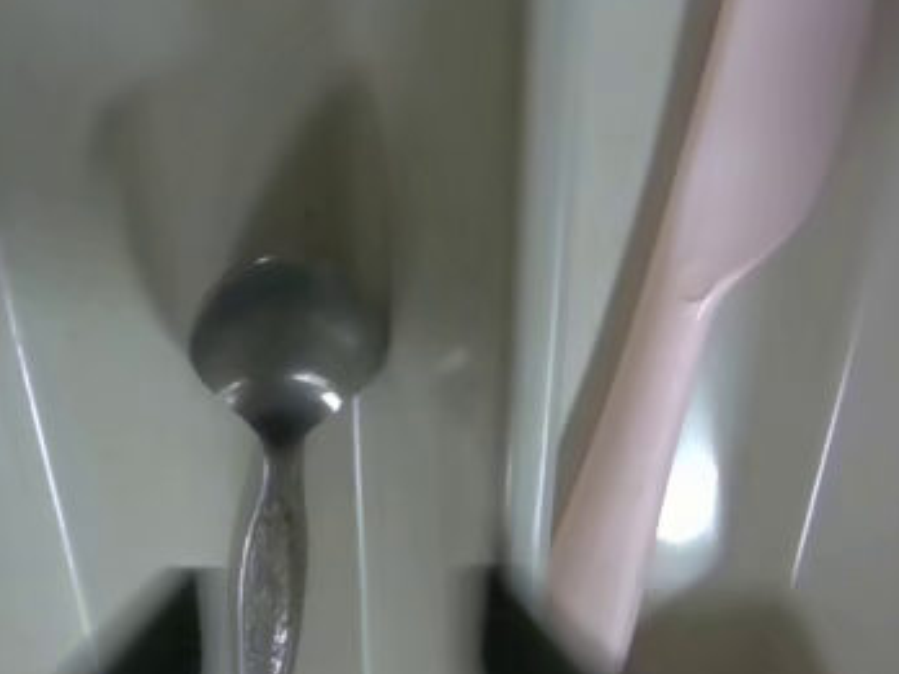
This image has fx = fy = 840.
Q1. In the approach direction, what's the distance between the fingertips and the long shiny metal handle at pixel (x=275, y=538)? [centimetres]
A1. That'd be 4.4 centimetres.

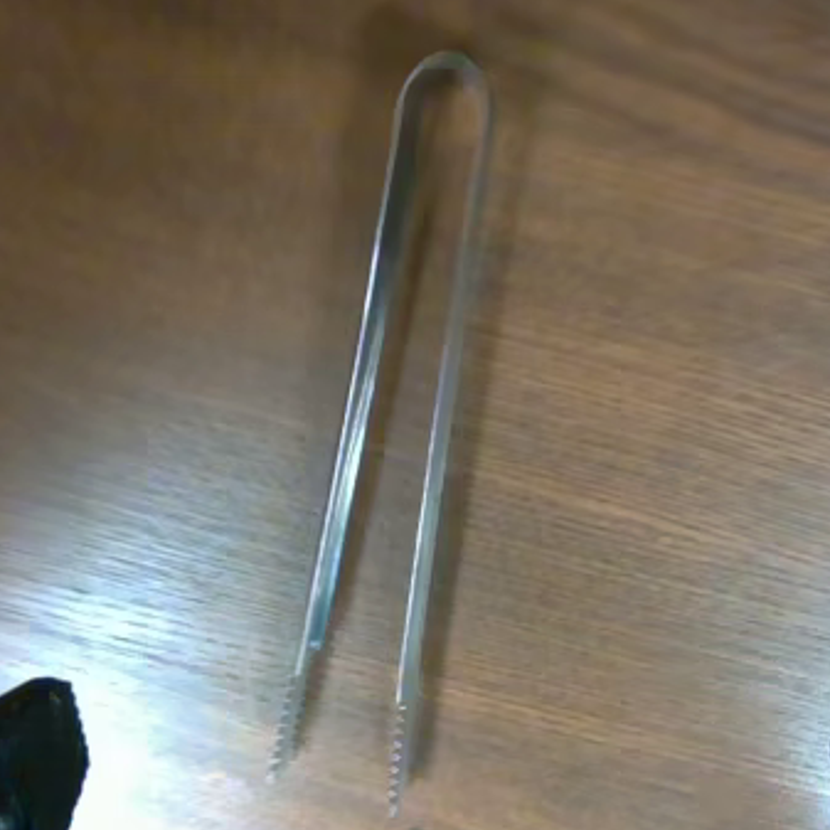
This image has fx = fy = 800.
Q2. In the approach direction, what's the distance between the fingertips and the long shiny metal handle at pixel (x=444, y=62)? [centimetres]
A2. That'd be 15.0 centimetres.

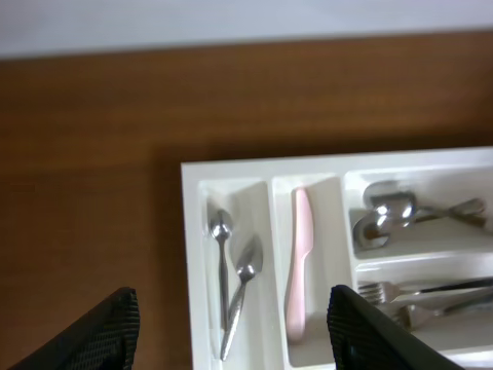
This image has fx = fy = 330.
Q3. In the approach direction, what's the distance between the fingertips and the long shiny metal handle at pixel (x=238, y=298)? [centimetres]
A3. That'd be 22.2 centimetres.

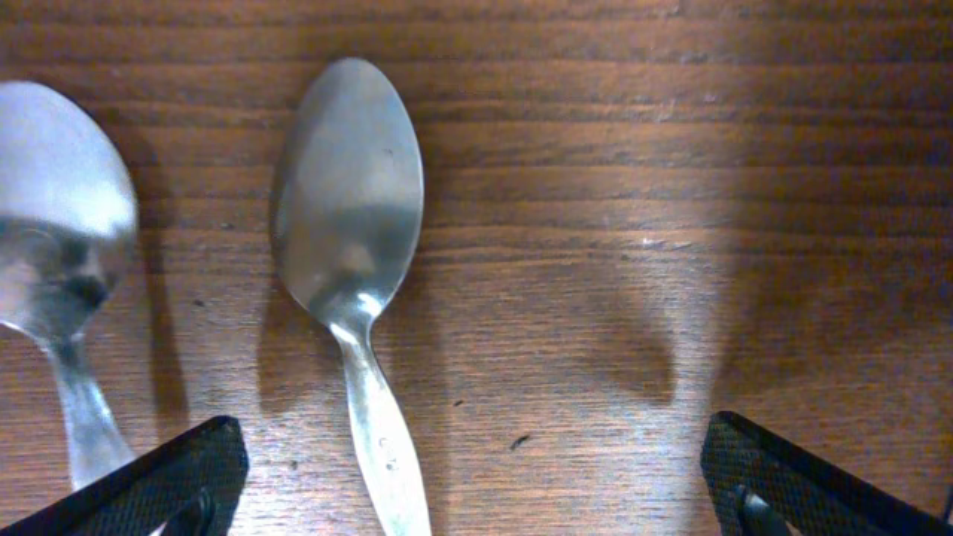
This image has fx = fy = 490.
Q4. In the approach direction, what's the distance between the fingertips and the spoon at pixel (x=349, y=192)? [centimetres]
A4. That'd be 1.0 centimetres.

